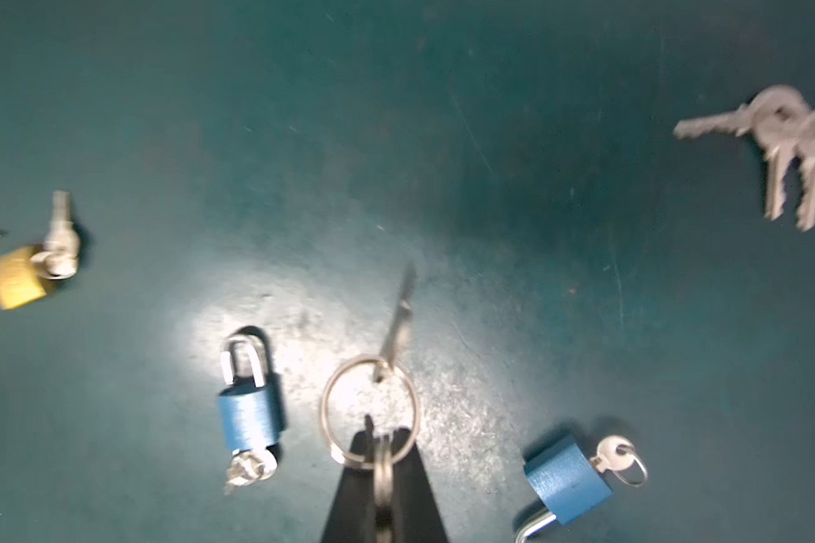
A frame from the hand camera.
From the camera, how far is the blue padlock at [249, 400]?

18.8 centimeters

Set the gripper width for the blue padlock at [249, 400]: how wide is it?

2.7 centimeters

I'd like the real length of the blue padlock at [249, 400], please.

6.8 centimeters

